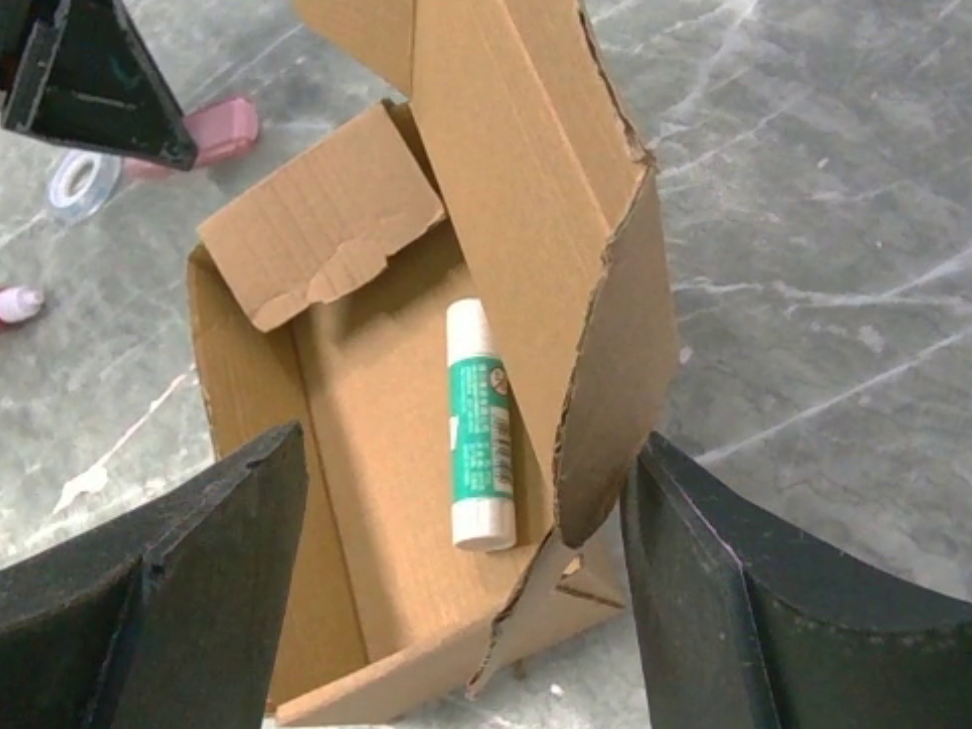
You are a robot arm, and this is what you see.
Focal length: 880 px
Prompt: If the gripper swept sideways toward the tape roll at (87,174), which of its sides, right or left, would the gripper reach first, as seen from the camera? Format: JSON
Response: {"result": "right"}

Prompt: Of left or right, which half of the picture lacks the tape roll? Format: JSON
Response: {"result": "right"}

